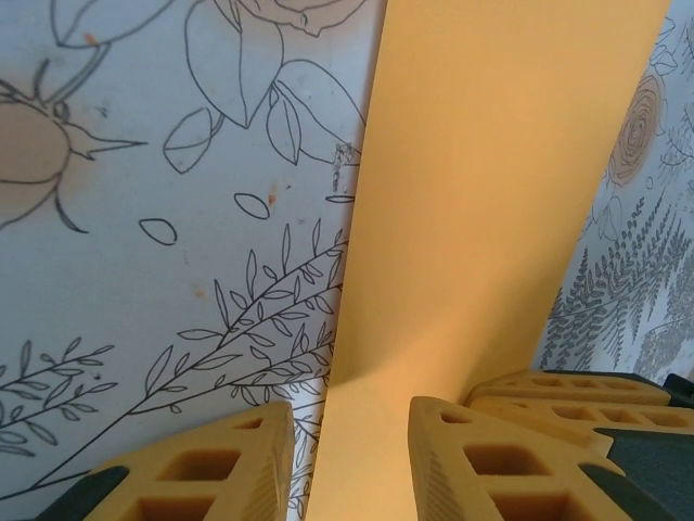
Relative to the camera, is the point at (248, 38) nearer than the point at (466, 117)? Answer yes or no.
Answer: yes
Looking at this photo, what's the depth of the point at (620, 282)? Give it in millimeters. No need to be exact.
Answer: 196 millimeters
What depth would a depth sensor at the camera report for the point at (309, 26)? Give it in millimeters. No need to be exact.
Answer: 69 millimeters
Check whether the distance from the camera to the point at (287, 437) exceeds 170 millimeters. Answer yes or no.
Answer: no
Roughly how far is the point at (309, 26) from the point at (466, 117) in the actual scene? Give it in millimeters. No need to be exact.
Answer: 44 millimeters
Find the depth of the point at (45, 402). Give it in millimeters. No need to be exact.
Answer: 63 millimeters
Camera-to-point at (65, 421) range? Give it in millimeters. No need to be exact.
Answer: 66 millimeters
